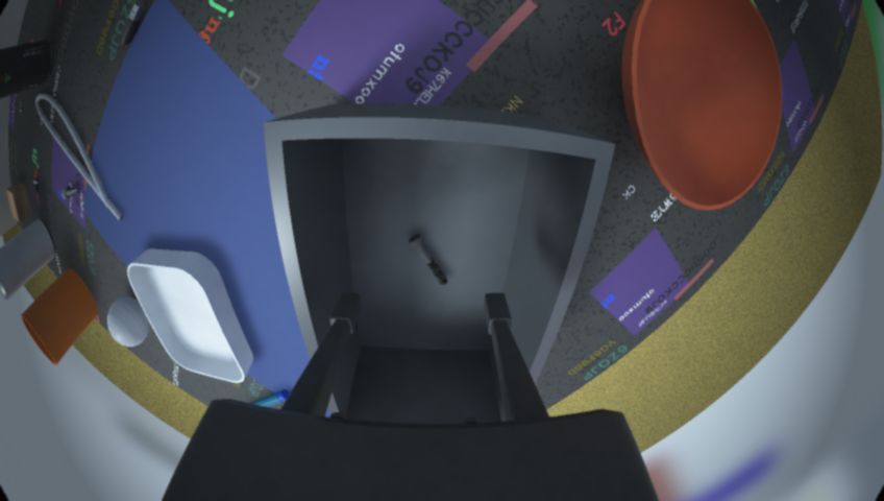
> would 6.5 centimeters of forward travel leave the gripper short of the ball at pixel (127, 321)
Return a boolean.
False
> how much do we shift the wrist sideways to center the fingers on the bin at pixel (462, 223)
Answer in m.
Right 0.022 meters.
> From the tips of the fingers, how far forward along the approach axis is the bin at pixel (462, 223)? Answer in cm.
7.0 centimeters.
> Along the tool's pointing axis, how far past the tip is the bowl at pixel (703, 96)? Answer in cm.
6.8 centimeters.
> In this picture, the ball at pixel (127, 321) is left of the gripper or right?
Left.
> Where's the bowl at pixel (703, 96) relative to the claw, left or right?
Right.
